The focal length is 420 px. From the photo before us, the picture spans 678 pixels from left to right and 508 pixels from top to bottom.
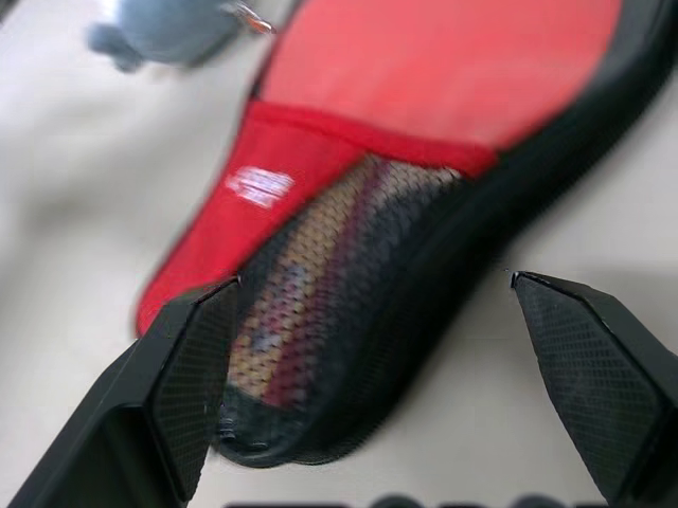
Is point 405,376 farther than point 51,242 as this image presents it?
No

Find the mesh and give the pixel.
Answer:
(318, 287)

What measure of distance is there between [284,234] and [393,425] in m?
0.075

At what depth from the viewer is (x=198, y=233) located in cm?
17.9

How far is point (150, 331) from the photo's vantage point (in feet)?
0.231

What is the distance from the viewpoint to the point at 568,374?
81 mm

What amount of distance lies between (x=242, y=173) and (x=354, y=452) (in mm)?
118

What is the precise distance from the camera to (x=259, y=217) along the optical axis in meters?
0.163

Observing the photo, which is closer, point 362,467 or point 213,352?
point 213,352

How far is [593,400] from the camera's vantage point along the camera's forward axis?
0.073 m

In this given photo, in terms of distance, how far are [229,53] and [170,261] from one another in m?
0.150

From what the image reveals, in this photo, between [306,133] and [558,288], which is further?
[306,133]

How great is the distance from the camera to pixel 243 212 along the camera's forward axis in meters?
0.169

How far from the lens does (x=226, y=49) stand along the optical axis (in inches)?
10.35

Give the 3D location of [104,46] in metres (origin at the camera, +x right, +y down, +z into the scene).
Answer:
(-0.131, -0.120, 0.237)

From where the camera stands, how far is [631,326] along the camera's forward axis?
0.231 feet

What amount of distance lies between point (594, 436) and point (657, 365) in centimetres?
1.9

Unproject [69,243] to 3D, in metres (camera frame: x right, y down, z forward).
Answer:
(-0.160, -0.006, 0.252)
